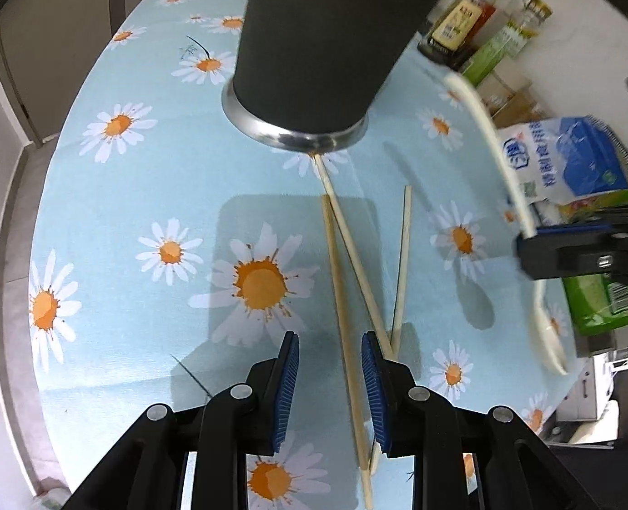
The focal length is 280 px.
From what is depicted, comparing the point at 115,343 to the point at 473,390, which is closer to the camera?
the point at 115,343

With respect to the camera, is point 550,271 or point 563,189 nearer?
point 550,271

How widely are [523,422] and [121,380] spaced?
0.546 ft

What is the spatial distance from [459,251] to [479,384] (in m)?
0.101

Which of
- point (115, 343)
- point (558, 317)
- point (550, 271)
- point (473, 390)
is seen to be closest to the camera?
point (550, 271)

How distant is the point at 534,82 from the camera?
0.827 ft

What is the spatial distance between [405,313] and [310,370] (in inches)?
2.66

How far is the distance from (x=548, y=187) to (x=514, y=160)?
53mm

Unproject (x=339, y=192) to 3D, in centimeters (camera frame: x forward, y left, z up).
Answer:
(18.0, -1.6, 4.1)

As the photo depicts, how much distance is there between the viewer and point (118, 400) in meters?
0.102

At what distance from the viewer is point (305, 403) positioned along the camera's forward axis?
0.128m

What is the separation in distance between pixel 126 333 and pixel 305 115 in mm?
163

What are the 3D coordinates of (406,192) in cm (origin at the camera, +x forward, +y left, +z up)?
(19.7, -6.8, 4.7)

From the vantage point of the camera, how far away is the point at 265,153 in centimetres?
17.5

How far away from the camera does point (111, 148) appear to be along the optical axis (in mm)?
146

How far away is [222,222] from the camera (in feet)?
0.495

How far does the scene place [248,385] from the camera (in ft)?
0.281

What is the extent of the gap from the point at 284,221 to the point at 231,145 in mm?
66

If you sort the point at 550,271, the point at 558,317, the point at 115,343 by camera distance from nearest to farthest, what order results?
the point at 550,271
the point at 115,343
the point at 558,317

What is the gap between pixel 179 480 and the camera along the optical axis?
0.052 m

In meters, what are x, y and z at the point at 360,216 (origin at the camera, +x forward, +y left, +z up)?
(0.177, -0.030, 0.025)

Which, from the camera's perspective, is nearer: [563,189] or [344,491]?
[344,491]

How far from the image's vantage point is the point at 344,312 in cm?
15.1
